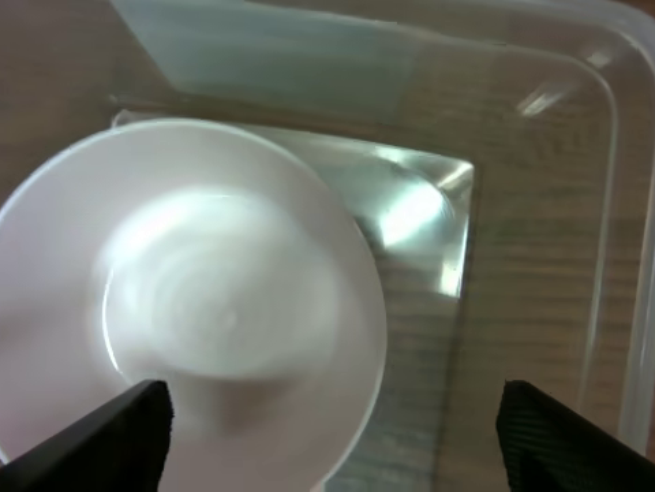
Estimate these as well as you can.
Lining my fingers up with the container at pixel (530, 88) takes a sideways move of 86 mm right.
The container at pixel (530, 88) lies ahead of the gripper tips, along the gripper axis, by 129 mm.
